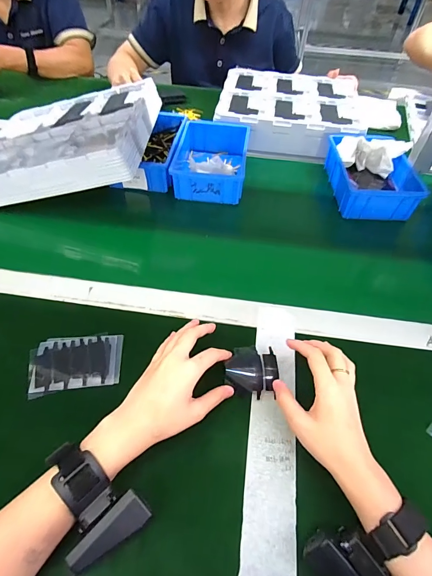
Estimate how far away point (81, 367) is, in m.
0.398
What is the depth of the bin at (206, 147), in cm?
64.9
